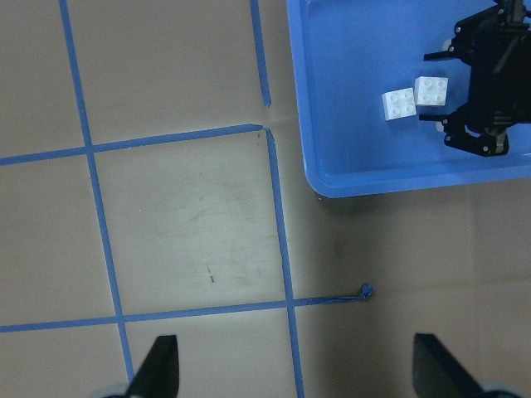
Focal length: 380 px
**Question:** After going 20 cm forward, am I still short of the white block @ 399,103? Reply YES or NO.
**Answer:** YES.

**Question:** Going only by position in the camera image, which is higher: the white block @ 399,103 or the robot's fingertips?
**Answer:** The white block @ 399,103.

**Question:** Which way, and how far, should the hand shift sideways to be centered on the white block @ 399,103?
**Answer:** Right: 14.2 cm.

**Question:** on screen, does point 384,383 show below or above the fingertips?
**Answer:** Below.

